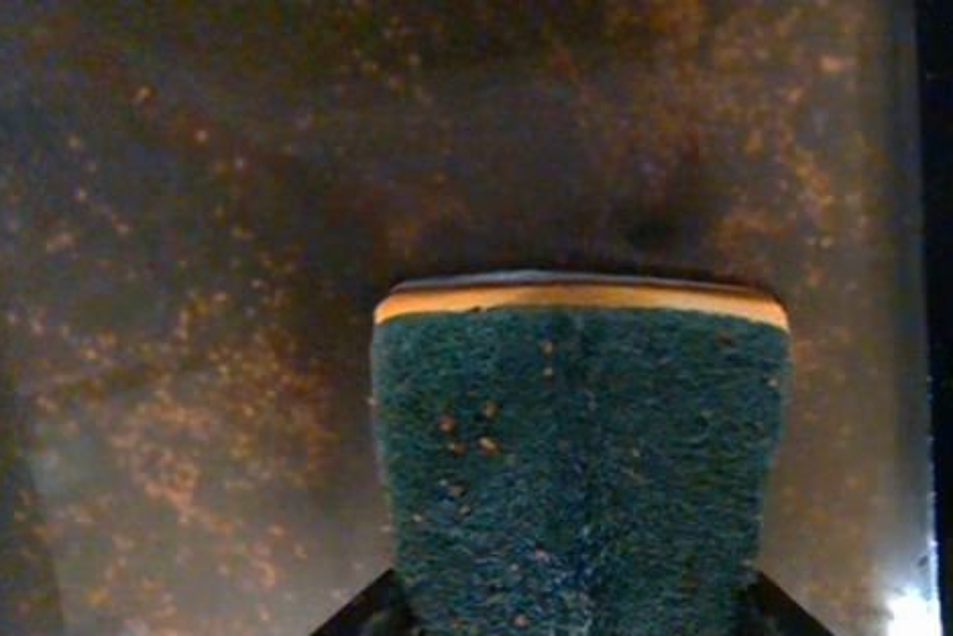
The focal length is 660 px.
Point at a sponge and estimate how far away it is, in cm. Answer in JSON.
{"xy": [579, 396], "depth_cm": 8.0}
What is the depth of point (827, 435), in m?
0.110
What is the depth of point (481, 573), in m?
0.083
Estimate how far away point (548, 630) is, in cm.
8.4
